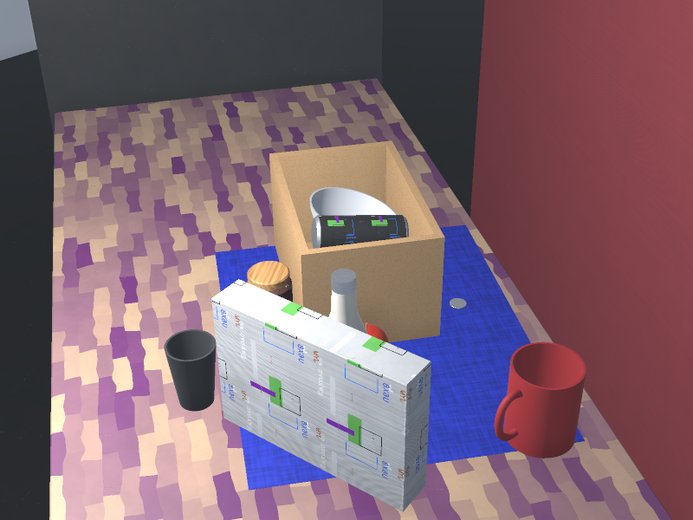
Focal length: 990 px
Estimate the distance from the camera to the box @ x=324, y=392. (Unit: centimeters) A rough figure will do. Write numbers in words.
One hundred sixteen centimetres
Give an estimate of the distance between the can @ x=357, y=229 and the mug @ x=540, y=408. (Unit: centimeters) A rough figure will do. Write numbers in words.
Thirty-seven centimetres
From the camera's point of view, which is nearer: the spot at x=552, y=412 or the can @ x=357, y=229?
The spot at x=552, y=412
Which is the more distant of the cup @ x=195, y=372 and the spot at x=429, y=12?
The spot at x=429, y=12
